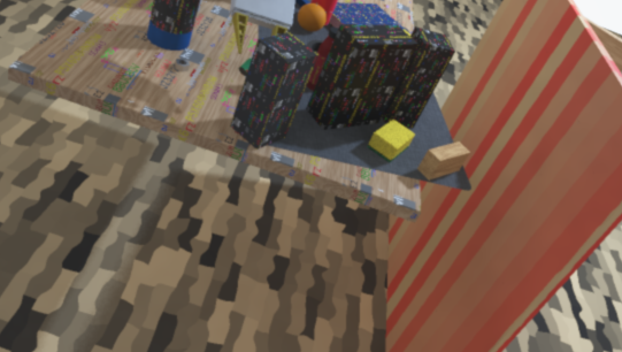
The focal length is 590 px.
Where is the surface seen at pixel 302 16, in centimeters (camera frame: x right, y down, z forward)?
(-2.0, -39.0, 143.1)

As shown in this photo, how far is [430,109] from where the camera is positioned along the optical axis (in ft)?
4.516

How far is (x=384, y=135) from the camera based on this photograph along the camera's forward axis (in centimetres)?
115.6

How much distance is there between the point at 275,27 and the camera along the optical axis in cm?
110.0

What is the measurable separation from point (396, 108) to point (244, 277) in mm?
945

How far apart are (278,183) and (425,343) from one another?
0.950 m

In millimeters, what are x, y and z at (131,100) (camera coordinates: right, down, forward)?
(-314, -133, 1037)

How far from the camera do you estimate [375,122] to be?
1.245 metres

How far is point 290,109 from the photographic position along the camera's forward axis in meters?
1.047

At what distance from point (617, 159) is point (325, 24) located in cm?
77.9

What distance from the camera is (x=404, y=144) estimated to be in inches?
45.82

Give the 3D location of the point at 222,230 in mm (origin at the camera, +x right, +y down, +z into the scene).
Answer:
(-307, 188, 2079)

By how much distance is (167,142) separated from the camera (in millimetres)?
2321

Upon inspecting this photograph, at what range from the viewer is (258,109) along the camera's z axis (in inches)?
39.96

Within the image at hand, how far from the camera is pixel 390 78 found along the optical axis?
1.163 metres
